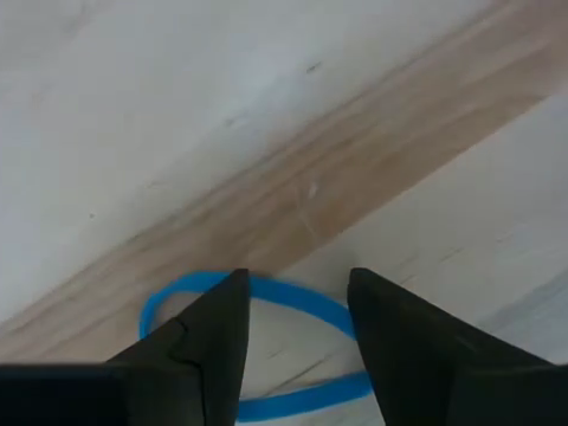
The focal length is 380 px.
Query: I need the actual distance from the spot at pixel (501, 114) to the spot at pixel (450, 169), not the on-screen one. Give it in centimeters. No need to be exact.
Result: about 2cm
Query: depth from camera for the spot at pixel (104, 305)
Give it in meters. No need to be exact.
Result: about 0.11m
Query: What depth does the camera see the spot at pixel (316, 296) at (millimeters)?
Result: about 111mm
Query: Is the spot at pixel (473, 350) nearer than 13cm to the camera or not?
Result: yes
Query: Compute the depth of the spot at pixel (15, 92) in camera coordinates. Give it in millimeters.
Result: about 105mm
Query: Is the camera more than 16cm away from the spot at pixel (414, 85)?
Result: no
